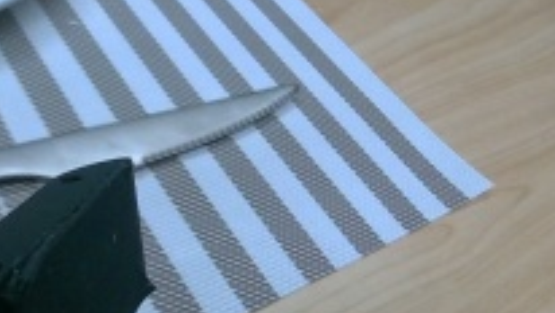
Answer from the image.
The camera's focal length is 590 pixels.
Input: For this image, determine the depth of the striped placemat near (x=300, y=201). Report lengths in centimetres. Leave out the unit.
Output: 20.8
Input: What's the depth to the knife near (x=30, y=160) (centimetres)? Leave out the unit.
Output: 19.1
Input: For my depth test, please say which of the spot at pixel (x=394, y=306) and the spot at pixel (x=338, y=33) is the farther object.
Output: spot at pixel (x=338, y=33)
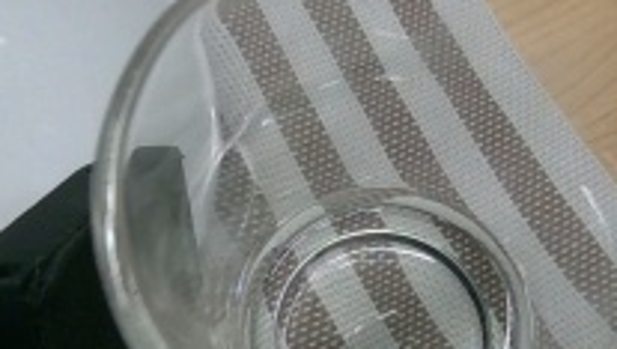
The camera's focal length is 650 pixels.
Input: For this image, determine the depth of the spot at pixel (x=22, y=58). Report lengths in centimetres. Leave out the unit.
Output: 17.6
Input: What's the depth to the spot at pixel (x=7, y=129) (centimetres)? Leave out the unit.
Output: 16.8
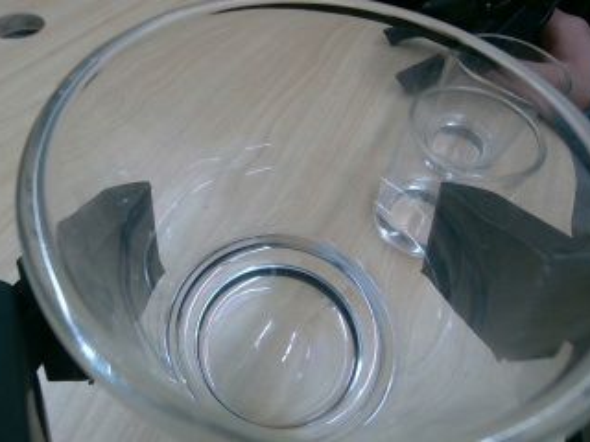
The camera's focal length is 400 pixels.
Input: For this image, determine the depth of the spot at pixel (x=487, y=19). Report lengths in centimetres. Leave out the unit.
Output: 33.3
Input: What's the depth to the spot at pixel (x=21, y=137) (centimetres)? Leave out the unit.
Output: 28.1
